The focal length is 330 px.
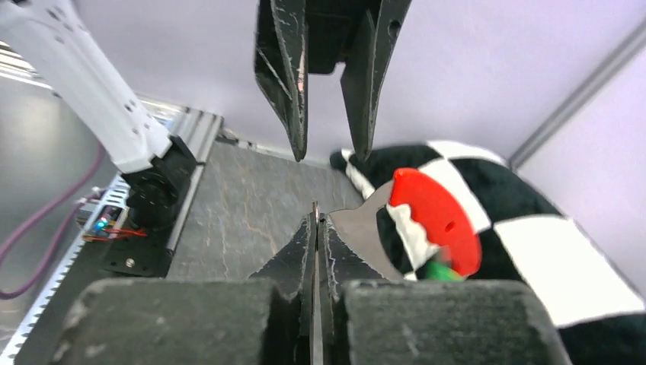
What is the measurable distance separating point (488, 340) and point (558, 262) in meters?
0.539

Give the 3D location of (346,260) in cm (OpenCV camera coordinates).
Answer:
(0.7, 2.1, 9.2)

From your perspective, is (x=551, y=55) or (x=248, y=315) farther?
(x=551, y=55)

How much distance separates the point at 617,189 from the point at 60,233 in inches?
36.43

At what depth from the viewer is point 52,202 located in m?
0.481

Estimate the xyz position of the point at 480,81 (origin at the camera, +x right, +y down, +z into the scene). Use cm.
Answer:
(33.8, -21.7, 69.6)

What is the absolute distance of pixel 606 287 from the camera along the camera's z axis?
0.441m

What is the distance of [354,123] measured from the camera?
0.228 m

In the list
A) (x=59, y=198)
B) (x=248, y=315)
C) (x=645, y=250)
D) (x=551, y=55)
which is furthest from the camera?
(x=551, y=55)

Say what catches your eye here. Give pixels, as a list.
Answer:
- fob [434,220]
- green key [438,270]

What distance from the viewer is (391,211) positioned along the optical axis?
2.055ft

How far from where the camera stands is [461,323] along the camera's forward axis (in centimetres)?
3.1

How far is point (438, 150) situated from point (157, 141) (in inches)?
18.78

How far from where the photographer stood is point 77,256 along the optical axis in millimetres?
438

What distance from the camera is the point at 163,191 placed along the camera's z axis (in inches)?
16.73

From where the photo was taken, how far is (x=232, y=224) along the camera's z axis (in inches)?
22.15

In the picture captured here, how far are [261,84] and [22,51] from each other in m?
0.259

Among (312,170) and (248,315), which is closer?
(248,315)
